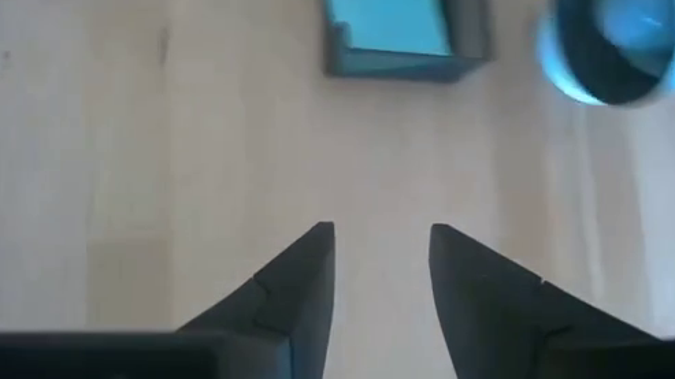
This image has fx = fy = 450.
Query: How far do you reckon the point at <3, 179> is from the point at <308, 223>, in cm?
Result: 17.7 cm
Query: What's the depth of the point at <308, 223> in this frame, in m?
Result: 0.292 m
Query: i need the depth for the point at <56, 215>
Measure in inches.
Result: 10.1 in
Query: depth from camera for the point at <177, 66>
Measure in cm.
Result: 27.8 cm
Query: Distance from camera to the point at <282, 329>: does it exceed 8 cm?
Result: Nope
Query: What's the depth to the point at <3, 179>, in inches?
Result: 9.9 in
